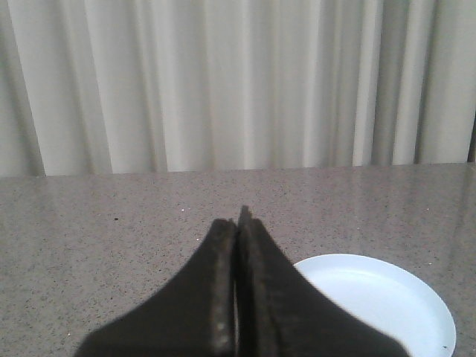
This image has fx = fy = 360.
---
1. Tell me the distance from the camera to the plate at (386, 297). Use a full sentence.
The distance between the lens and the plate at (386, 297) is 43 cm.
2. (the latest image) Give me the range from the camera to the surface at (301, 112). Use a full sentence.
The range from the camera to the surface at (301, 112) is 78 cm.
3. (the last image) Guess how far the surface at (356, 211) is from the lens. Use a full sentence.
The estimated depth of the surface at (356, 211) from the camera is 62 cm.
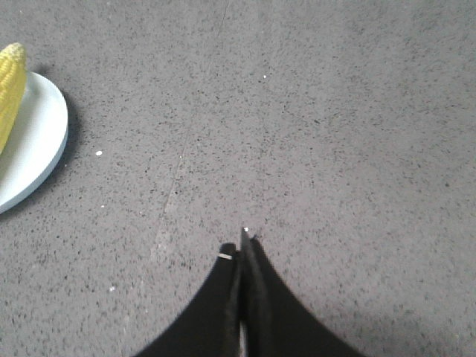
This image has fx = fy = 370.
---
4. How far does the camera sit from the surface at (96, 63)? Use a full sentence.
The surface at (96, 63) is at a depth of 42 cm.
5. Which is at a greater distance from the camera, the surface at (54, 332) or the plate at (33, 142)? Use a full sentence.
Of the surface at (54, 332) and the plate at (33, 142), the one with the larger depth is the plate at (33, 142).
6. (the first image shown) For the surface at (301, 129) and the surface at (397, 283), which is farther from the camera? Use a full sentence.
Checking the surface at (301, 129) against the surface at (397, 283), the farther from the camera turns out to be the surface at (301, 129).
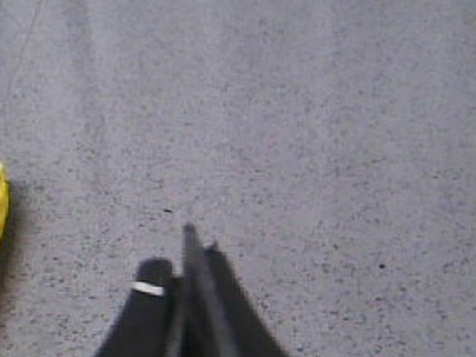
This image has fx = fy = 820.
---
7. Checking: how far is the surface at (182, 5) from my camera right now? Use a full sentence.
The surface at (182, 5) appears at a camera distance of 73 cm.
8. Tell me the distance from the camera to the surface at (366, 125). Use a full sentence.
Looking through the camera, the surface at (366, 125) is about 56 cm away.
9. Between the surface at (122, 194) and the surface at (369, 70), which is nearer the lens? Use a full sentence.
In this photo, of the surface at (369, 70) and the surface at (122, 194), the one closer to the camera is the surface at (122, 194).
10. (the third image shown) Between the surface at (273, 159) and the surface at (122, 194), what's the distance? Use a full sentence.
Taking depth into account, the surface at (273, 159) and the surface at (122, 194) are 10 cm apart.
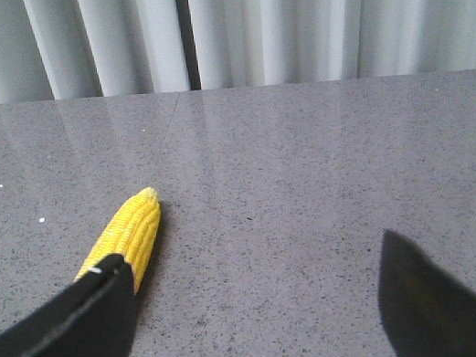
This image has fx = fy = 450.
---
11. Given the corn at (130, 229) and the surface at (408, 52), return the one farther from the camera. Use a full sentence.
Comparing how far the corn at (130, 229) and the surface at (408, 52) are from the camera, the farther is the surface at (408, 52).
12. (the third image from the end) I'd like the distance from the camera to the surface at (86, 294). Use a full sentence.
In camera coordinates, the surface at (86, 294) has a depth of 28 cm.
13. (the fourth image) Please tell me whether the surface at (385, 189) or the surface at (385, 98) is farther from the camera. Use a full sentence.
Of the surface at (385, 189) and the surface at (385, 98), the camera is farther from the surface at (385, 98).
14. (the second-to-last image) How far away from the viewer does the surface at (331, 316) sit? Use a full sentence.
The range from the camera to the surface at (331, 316) is 42 cm.
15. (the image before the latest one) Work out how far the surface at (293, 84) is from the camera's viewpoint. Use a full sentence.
The distance between the lens and the surface at (293, 84) is 61 cm.
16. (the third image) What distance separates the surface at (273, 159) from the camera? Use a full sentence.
The range from the camera to the surface at (273, 159) is 53 cm.
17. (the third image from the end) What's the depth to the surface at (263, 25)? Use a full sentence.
The surface at (263, 25) sits 45 cm from the camera.
